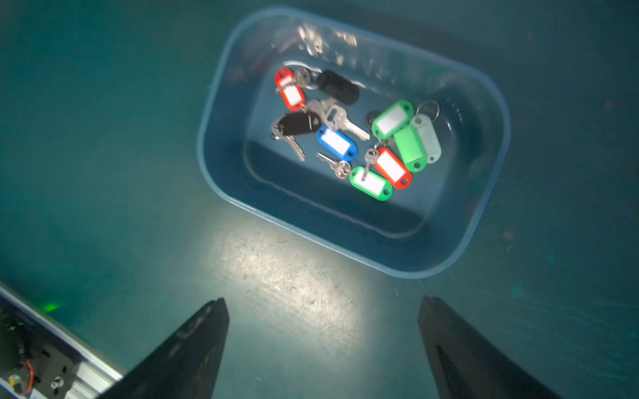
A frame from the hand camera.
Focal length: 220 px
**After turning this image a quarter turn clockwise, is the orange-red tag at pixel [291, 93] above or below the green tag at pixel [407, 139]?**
above

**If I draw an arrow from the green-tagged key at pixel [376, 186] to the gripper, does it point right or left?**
left

